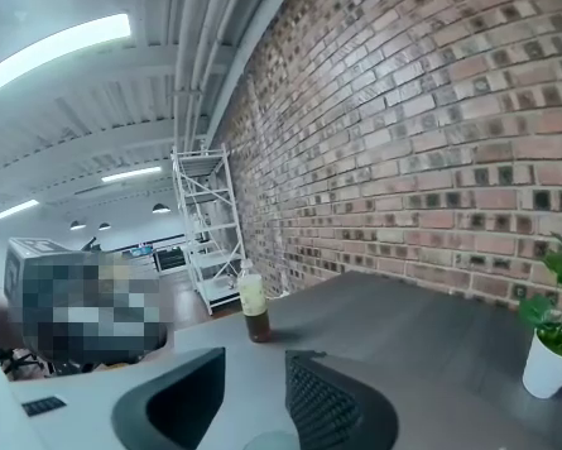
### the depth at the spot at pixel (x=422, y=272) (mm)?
585 mm

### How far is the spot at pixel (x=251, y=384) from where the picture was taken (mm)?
287 mm

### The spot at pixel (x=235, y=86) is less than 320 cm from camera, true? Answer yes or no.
Yes

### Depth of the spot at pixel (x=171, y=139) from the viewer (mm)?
2748 mm

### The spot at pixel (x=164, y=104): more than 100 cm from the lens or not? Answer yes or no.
Yes

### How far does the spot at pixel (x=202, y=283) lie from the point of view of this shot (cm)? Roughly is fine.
210 cm

